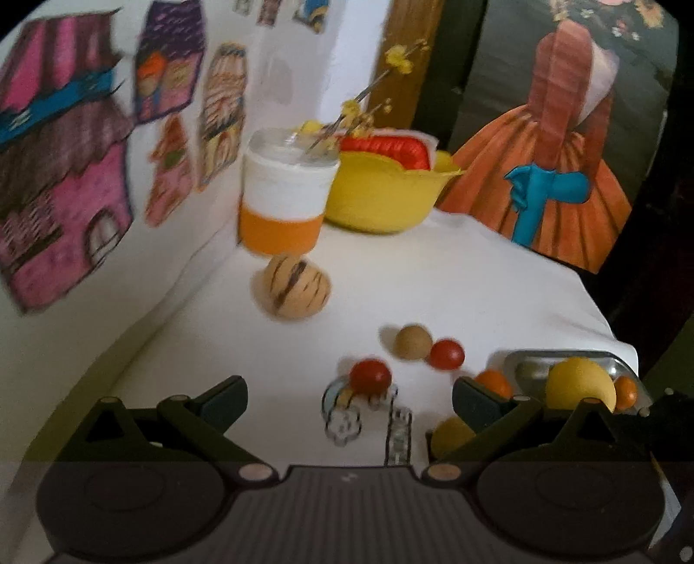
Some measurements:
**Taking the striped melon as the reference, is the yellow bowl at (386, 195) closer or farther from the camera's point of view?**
farther

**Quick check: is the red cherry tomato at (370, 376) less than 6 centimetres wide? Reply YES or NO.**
YES

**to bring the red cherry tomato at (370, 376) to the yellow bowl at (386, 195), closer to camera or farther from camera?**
farther

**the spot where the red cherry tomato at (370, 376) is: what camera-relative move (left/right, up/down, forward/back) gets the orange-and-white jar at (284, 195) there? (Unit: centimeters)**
right 6.5, down 13.0 and back 6.3

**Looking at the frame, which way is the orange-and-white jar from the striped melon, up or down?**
up

